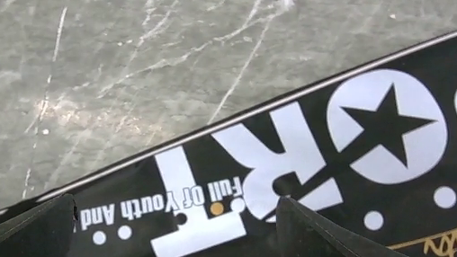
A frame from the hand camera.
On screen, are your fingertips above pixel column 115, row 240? yes
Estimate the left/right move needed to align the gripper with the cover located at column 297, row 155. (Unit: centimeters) right by 10.5 centimeters
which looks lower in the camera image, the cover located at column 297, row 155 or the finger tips the finger tips
